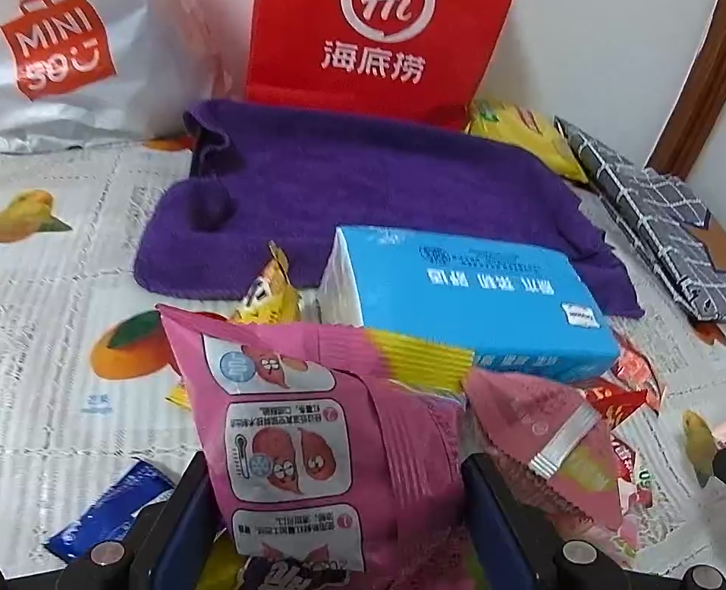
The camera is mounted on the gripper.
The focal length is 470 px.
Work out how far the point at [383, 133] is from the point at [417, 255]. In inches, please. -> 9 in
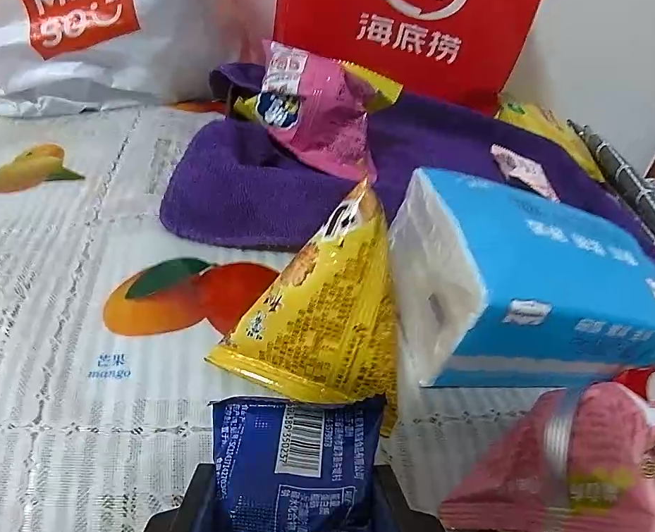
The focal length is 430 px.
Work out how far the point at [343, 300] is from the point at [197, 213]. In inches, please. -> 4 in
